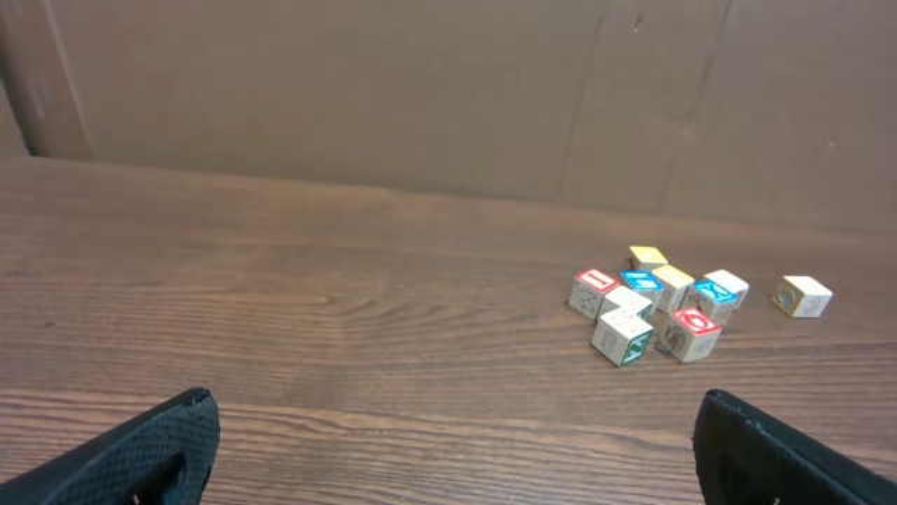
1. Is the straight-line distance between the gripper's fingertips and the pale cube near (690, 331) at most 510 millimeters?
yes
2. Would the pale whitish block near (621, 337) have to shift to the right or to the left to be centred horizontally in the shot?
left
